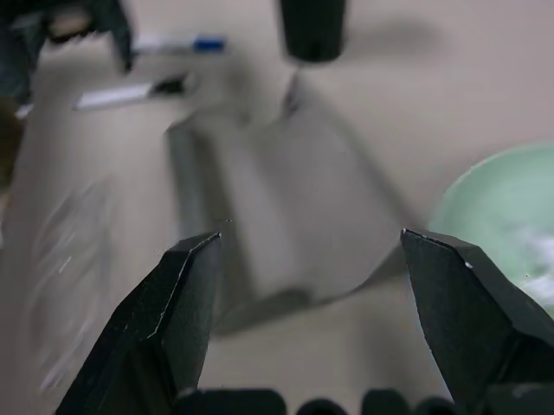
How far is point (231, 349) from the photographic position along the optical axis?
13.4 centimetres

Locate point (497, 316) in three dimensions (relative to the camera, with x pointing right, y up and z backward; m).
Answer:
(0.041, -0.020, -0.062)

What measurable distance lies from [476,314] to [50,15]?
258 millimetres

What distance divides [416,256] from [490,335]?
0.101 ft

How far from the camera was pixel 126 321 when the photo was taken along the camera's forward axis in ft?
0.202

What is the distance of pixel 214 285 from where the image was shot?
93 mm

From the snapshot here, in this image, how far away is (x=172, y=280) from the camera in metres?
0.070

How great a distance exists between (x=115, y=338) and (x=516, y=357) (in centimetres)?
7.0

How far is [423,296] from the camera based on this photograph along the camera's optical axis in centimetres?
8.7

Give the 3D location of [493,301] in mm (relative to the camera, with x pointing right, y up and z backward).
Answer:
(41, -17, -63)

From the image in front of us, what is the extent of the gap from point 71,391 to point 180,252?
0.109ft

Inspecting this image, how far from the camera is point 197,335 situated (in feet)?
0.248

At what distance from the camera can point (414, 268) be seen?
0.304ft

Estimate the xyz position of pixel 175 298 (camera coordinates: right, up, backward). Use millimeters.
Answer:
(-19, -17, -66)

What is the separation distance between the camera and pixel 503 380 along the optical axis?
61 mm

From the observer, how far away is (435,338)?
0.080 meters
